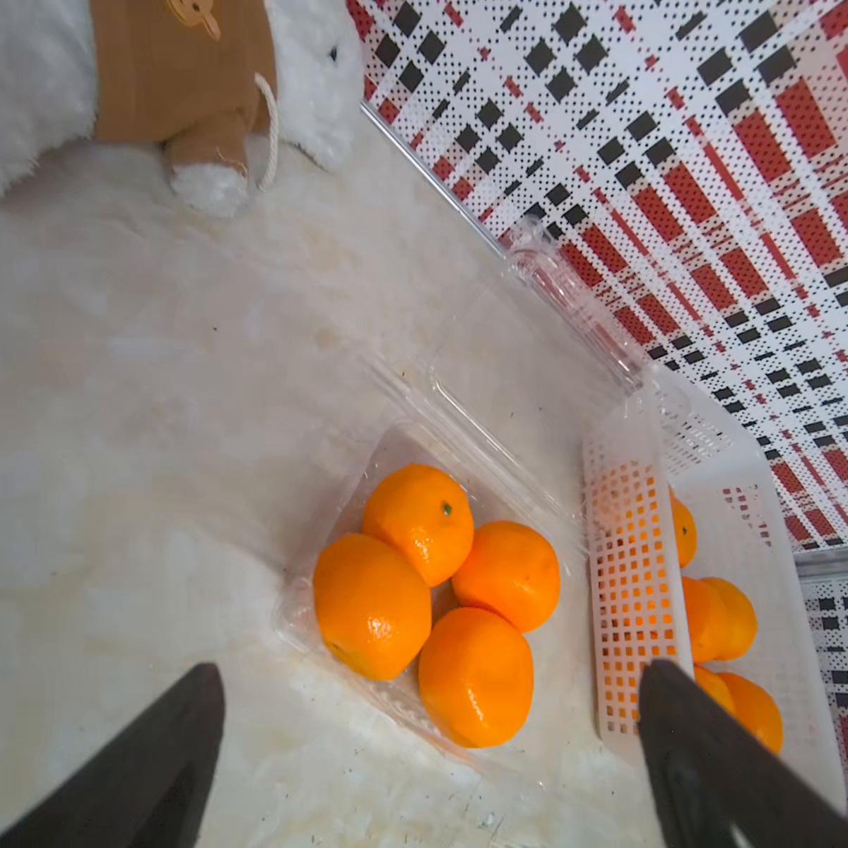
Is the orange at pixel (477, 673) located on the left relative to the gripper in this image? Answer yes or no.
No.
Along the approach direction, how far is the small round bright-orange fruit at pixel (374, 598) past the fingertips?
About 12.0 cm, forward only.
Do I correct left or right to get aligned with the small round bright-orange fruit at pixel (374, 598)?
left
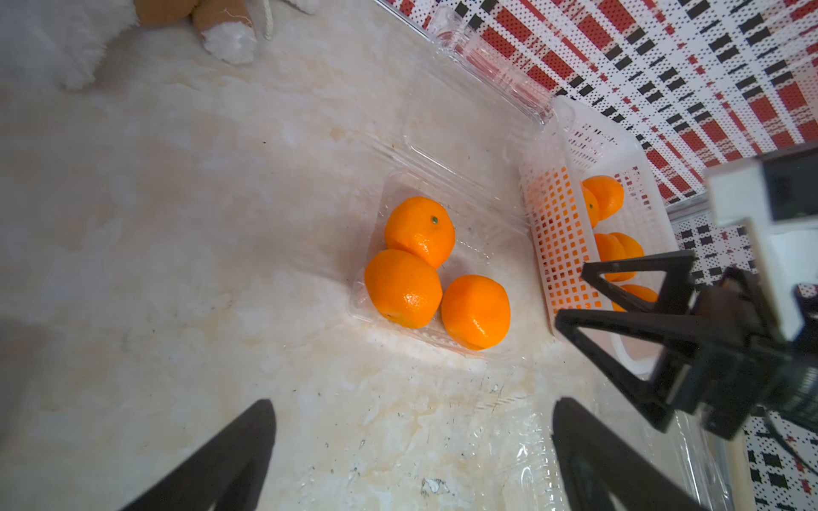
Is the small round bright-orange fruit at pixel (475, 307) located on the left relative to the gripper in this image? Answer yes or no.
No.
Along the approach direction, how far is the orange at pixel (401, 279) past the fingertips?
About 14.7 cm, forward only.
